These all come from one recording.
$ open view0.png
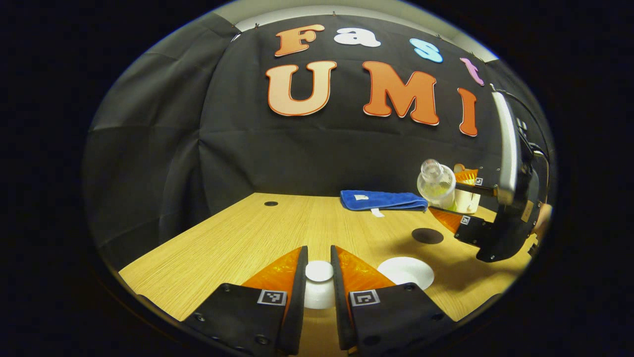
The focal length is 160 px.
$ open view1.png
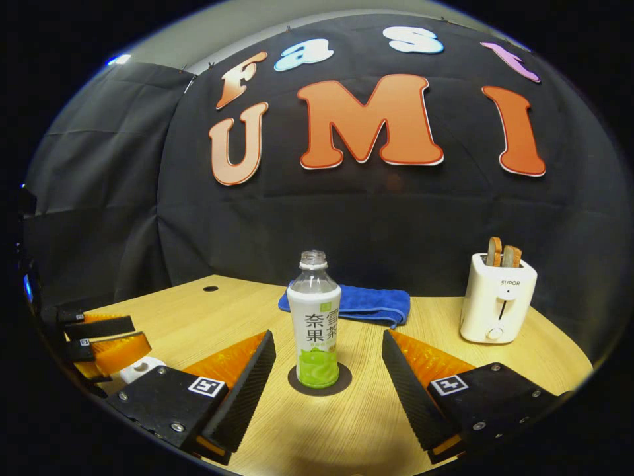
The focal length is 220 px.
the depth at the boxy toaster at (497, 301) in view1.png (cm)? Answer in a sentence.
The boxy toaster at (497, 301) in view1.png sits about 23.4cm away.
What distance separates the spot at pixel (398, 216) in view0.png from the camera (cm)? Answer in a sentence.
It's roughly 49.6cm from the lens.
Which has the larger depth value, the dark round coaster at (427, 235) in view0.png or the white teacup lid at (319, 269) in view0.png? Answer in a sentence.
The dark round coaster is the more distant one.
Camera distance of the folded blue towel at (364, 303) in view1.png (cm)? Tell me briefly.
Maybe 43.8cm.
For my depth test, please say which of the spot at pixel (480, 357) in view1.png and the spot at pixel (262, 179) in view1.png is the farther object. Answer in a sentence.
The spot at pixel (262, 179) in view1.png is the farther one.
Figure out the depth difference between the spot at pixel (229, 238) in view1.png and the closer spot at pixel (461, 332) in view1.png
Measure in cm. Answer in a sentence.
The spot at pixel (229, 238) in view1.png is farther by 41.8cm.
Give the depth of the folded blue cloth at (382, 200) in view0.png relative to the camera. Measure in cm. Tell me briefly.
60.4cm.
